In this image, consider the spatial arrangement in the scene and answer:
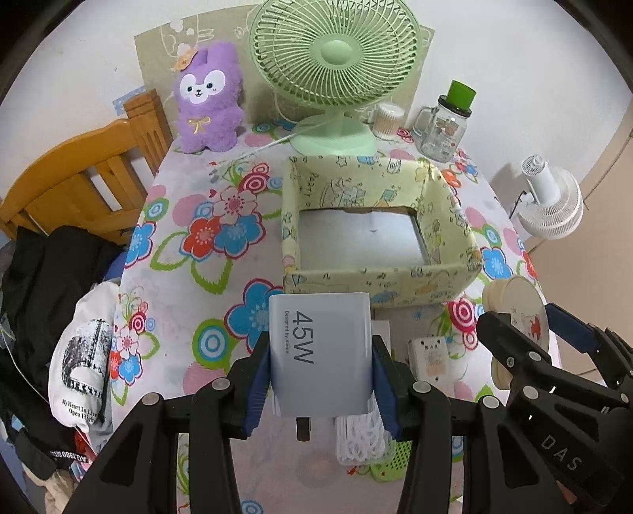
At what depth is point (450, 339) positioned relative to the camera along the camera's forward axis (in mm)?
269

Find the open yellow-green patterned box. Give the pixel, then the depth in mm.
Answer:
(379, 272), 190 mm

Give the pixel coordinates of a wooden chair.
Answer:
(79, 178)

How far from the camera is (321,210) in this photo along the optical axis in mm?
328

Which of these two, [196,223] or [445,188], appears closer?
[445,188]

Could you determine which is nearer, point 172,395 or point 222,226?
point 172,395

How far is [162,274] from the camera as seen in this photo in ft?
0.908

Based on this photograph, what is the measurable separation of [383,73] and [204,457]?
0.357m

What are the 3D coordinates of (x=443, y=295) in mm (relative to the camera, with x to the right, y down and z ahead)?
(140, 22, 248)

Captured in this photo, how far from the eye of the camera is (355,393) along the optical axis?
92mm

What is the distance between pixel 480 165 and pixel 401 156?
0.440 metres

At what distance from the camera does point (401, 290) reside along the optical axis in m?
0.220

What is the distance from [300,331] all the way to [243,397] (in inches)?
1.53

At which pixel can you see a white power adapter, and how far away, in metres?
(429, 351), 0.241 metres

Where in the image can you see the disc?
(514, 300)

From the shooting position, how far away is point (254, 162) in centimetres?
38.4

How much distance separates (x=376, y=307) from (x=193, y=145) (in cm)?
43.1

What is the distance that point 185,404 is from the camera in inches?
2.64

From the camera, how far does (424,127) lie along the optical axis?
0.415 m

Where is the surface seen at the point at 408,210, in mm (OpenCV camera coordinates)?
(137, -101, 344)

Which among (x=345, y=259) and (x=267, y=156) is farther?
(x=267, y=156)
